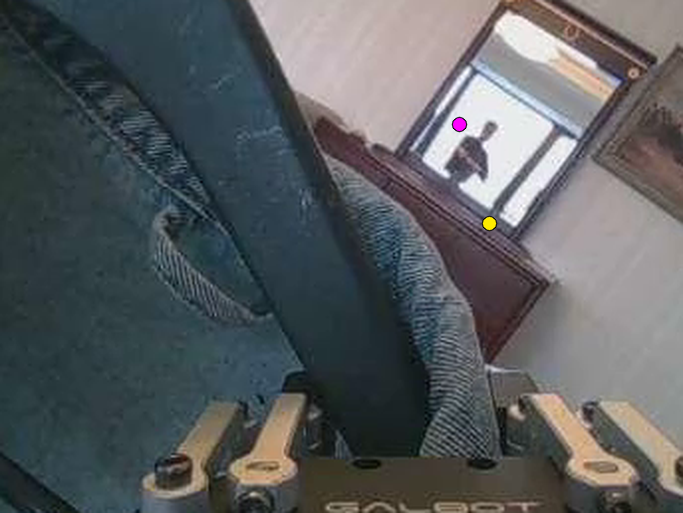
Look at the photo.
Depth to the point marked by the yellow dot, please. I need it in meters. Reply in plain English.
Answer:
Estimated at 3.51m.
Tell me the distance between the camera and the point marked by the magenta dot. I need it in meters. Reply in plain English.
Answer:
Approximately 3.57m.
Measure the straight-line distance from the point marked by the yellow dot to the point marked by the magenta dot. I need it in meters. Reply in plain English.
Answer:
Looks like 0.48m.
